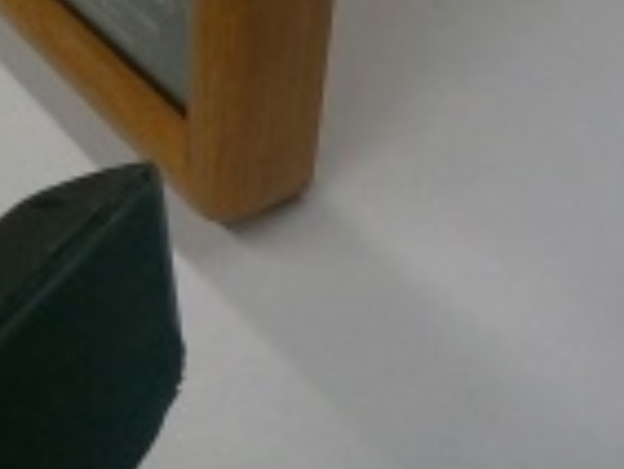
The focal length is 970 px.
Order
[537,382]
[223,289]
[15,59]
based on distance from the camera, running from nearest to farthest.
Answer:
[537,382] → [223,289] → [15,59]

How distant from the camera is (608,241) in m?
0.165

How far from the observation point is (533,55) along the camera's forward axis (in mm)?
196

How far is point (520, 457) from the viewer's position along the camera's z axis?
148 mm

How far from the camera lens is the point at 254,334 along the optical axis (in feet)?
0.573

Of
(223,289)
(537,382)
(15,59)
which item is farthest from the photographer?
(15,59)

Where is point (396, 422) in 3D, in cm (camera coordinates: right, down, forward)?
(1.4, 3.0, 15.7)

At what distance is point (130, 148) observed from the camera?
20.9cm

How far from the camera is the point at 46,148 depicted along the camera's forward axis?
0.706ft

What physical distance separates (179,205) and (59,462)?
0.394 ft

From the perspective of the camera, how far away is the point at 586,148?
17.8cm

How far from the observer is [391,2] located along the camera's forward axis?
0.216 m

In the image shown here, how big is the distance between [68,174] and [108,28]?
0.105 ft

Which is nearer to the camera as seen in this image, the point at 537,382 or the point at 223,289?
the point at 537,382

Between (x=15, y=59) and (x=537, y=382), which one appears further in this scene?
(x=15, y=59)

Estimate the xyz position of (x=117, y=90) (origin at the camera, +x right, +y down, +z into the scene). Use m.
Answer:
(-0.036, -0.028, 0.193)

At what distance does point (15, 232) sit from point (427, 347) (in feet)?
0.304

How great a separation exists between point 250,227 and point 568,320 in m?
0.063

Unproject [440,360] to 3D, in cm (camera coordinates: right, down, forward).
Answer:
(2.2, 2.1, 16.1)

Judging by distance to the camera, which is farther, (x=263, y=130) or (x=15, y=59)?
(x=15, y=59)

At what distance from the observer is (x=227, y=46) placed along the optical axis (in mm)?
159

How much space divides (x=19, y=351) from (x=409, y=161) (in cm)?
12.3
